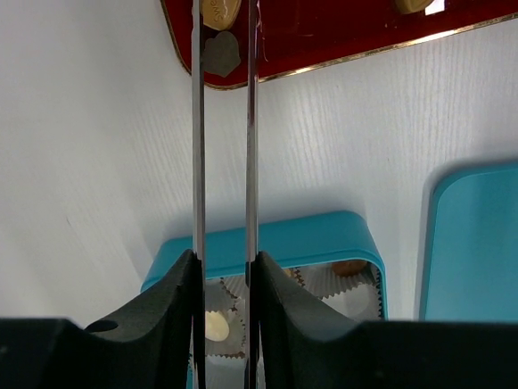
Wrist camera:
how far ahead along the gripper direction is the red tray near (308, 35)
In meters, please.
The red tray near (308, 35) is 0.146 m ahead.
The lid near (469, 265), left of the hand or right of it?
right
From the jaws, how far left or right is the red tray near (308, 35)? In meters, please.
Estimate: 0.052 m right.
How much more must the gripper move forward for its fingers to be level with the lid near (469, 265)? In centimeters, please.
7.2 cm.
